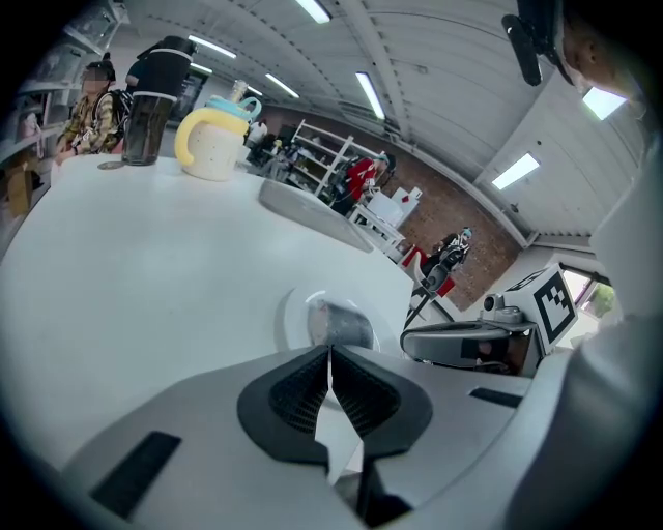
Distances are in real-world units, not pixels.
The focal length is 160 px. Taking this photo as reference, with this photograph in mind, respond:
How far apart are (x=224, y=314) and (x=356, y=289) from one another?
0.20 metres

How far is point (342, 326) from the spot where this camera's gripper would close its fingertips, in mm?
34

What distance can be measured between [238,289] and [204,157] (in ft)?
0.94

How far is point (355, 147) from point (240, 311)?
442.7 centimetres

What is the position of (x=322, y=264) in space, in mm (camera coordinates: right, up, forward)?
(-11, 7, 263)

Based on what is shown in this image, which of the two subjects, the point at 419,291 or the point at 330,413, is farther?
the point at 419,291

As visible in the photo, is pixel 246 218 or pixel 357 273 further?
pixel 357 273

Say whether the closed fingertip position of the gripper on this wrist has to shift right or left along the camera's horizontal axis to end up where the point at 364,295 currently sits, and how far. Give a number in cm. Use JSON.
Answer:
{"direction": "right", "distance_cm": 5.2}

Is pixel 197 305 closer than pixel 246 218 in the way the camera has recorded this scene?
Yes

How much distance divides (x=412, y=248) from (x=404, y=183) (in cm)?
167.7

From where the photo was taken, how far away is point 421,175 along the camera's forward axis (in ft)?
10.24

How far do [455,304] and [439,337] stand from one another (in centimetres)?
433.2

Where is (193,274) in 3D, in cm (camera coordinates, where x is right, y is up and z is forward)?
(-12.4, -0.6, 11.7)

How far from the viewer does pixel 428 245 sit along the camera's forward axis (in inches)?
131.80

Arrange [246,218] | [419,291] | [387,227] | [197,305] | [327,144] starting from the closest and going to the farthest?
[197,305], [246,218], [419,291], [387,227], [327,144]

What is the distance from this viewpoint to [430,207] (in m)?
3.17

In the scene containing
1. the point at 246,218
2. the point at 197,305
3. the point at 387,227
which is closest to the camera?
the point at 197,305

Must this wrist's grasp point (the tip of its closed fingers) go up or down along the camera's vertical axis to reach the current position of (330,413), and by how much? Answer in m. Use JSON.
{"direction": "down", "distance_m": 0.062}

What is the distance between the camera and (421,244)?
3427 millimetres

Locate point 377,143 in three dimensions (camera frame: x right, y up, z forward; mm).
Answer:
(1267, 3294, 3390)

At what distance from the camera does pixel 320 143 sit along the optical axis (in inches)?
152.51

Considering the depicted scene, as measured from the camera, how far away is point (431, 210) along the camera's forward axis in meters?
3.17

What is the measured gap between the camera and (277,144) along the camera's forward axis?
2.68 m

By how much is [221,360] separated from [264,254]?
0.14m

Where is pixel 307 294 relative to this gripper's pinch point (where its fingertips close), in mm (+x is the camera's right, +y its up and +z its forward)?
(-33, 24, 65)

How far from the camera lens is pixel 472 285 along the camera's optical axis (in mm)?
2918

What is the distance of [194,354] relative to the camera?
0.08 metres
